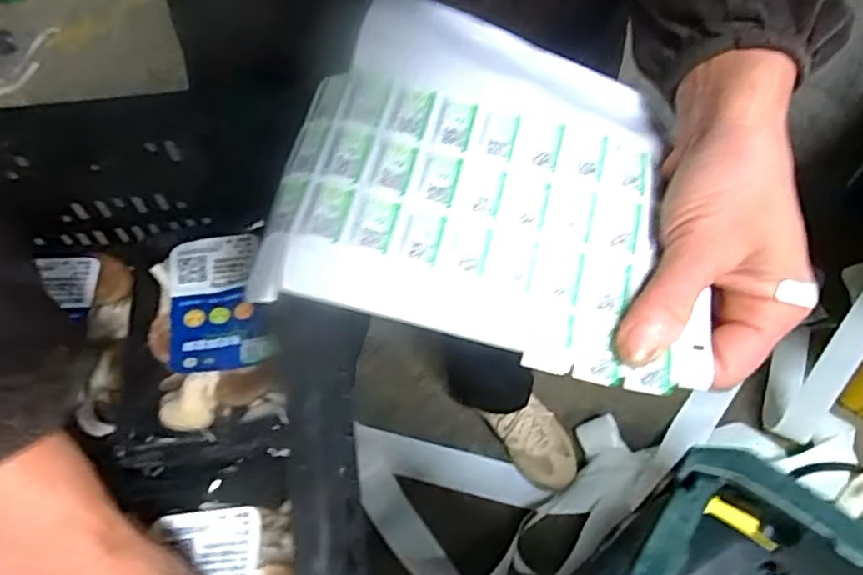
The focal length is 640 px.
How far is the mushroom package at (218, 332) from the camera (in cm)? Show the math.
Edge pixels: (188, 241), (209, 426)
True size ≈ 12.7 cm
Size in the image = √((209 - 188)² + (426 - 241)²) = 186 px
Distance = focal length × true size / size in the image = 640 × 12.7 / 186 = 43.7 cm
